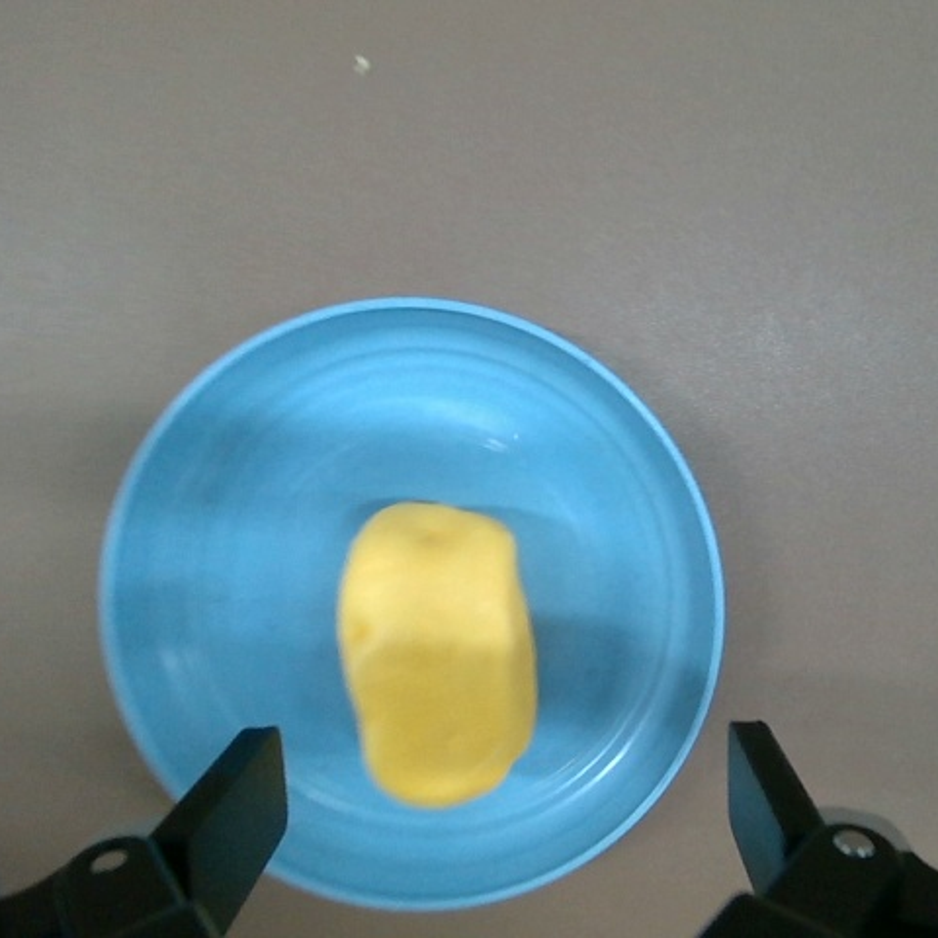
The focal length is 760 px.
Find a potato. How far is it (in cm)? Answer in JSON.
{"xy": [436, 651], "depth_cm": 21.7}
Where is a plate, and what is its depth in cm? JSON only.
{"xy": [221, 587], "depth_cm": 25.7}
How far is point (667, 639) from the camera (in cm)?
25.0
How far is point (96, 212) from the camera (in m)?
0.26
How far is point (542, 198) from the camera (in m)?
0.25
